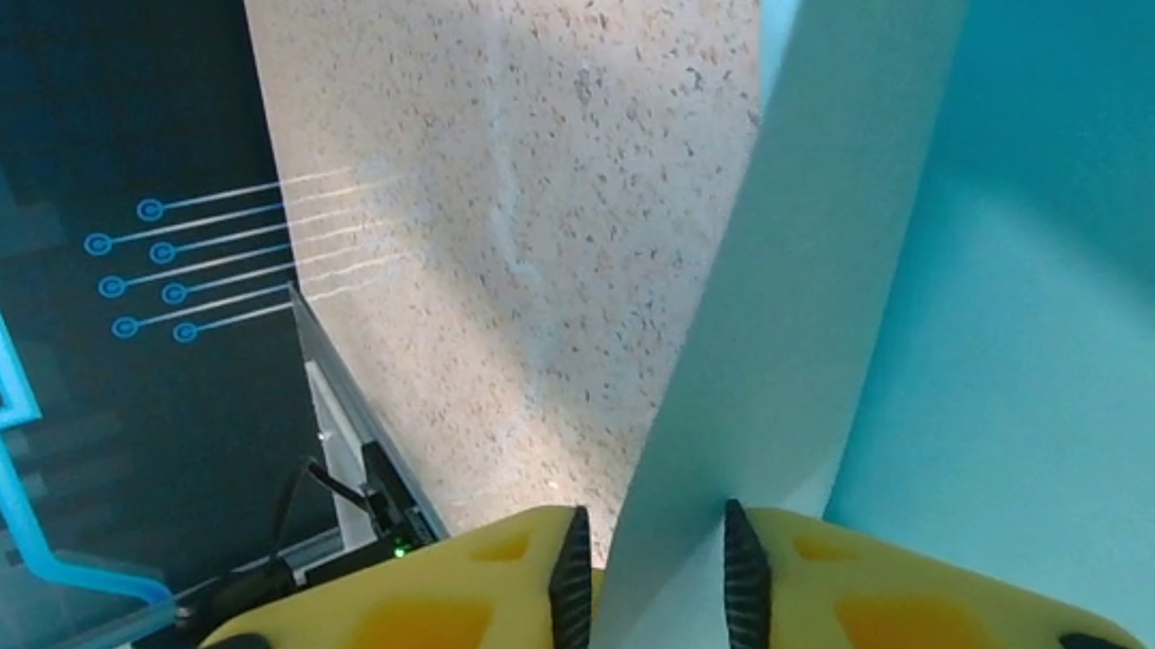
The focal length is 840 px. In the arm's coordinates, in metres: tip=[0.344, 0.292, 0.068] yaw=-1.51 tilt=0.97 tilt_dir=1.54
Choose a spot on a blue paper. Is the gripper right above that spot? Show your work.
Blue paper: at (1072, 268)
Spot straight below the gripper: (670, 539)
Offset right in the picture ≈ 0.008 m
Offset up in the picture ≈ 0.022 m
Picture right, in the arm's axes = (cos(yaw), sin(yaw)) = (cos(-1.51), sin(-1.51)) = (0.061, -0.998)
Picture up, in the arm's axes = (-sin(yaw), cos(yaw)) = (0.998, 0.061)
Move = offset right × picture right + offset up × picture up = 0.008 × (0.061, -0.998) + 0.022 × (0.998, 0.061) = (0.022, -0.007) m
Goal = tip + move = (0.344, 0.292) + (0.022, -0.007) = (0.366, 0.285) m
Distance to move = √(0.022² + (-0.007)²) = 0.023 m
Lined up (within 0.02 m)? 0.023 ≥ 0.02, so no
